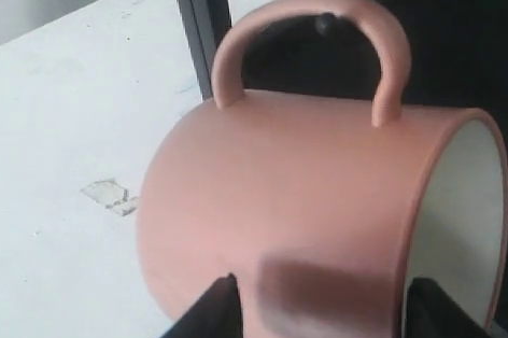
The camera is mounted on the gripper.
Q: Is the mug near [297, 186] at a distance of less than 2 centimeters from the tips of the gripper fingers?
A: Nope.
